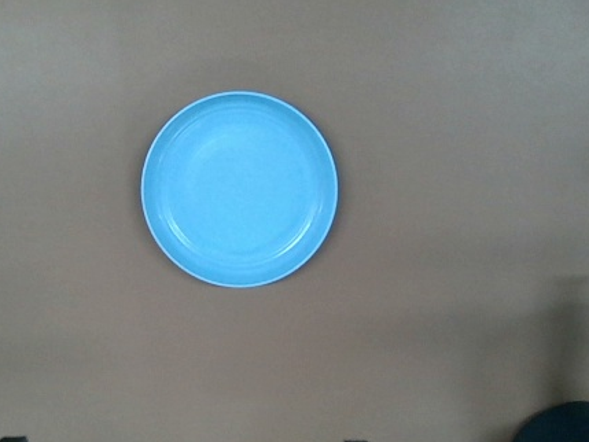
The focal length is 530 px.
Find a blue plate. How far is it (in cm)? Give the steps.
Location: (239, 188)
Edges: (140, 189), (338, 189)
Apparent size = 338 - 140 = 198 px
Real size ≈ 20.3 cm
Depth = focal length * real size / apparent size = 530 * 20.3 / 198 = 54.3 cm
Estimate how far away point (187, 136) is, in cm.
54.4
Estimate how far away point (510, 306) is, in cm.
58.0
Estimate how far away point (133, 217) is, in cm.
57.7
